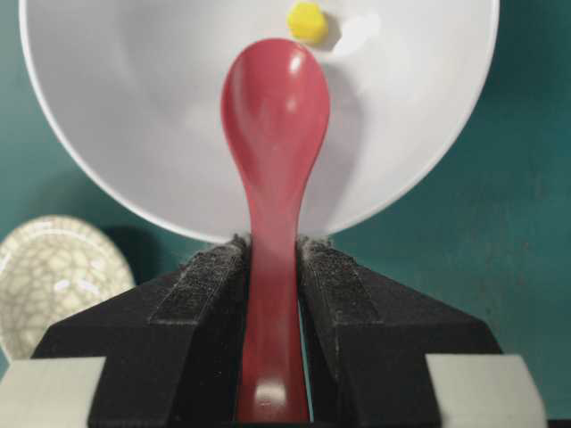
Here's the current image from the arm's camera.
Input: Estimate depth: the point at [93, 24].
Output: Its depth is about 0.210 meters.
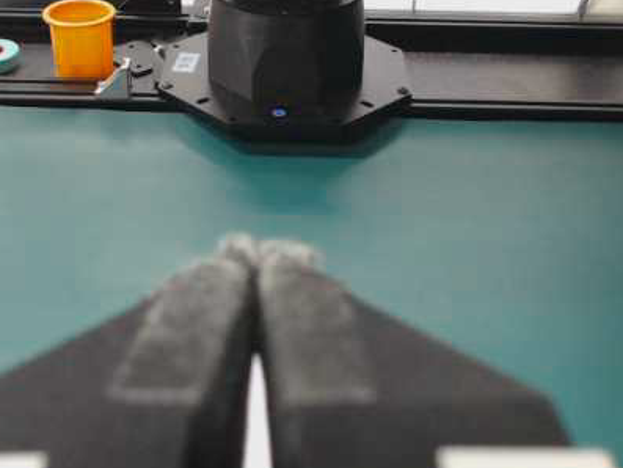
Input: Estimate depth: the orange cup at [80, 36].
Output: Its depth is about 0.864 meters.
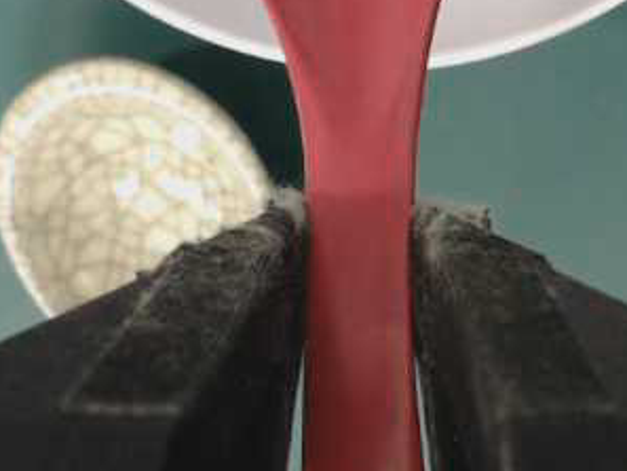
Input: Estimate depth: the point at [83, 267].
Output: Its depth is about 0.312 meters.
